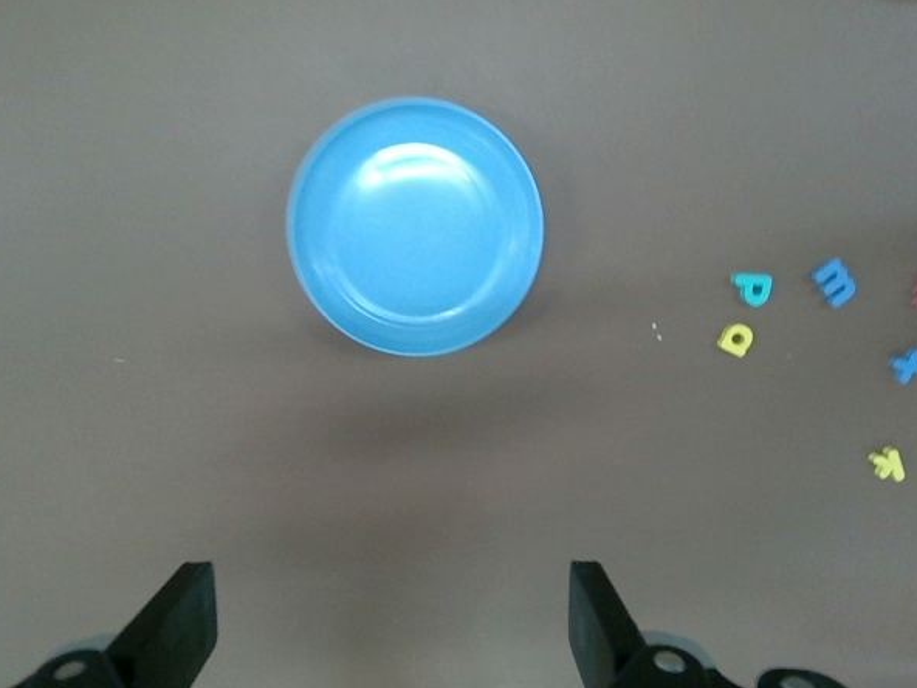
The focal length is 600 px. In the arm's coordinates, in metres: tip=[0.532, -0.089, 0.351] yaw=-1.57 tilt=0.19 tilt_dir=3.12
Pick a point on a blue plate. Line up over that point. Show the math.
Blue plate: pixel (414, 223)
Going straight down, the gripper lands at: (420, 306)
Gap right in the picture ≈ -0.003 m
Gap up in the picture ≈ 0.067 m
Picture right, in the arm's axes = (cos(yaw), sin(yaw)) = (cos(-1.57), sin(-1.57)) = (0.001, -1.000)
Picture up, in the arm's axes = (-sin(yaw), cos(yaw)) = (1.000, 0.001)
Move = gap right × picture right + gap up × picture up = -0.003 × (0.001, -1.000) + 0.067 × (1.000, 0.001) = (0.067, 0.003) m
Target = tip + move = (0.532, -0.089) + (0.067, 0.003) = (0.599, -0.086) m
Distance to move = √(0.067² + 0.003²) = 0.067 m
Lined up before moving (within 0.02 m)? 0.067 ≥ 0.02, so no
